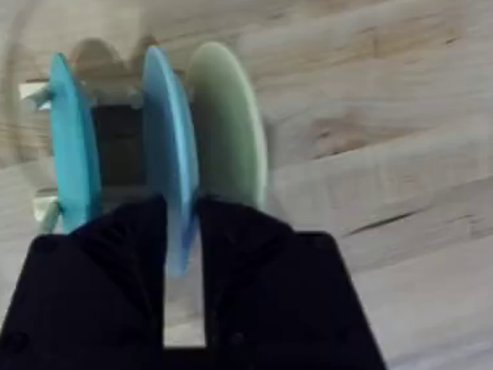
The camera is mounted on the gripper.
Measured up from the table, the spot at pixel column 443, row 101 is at 0.000 m.
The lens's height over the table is 0.303 m.
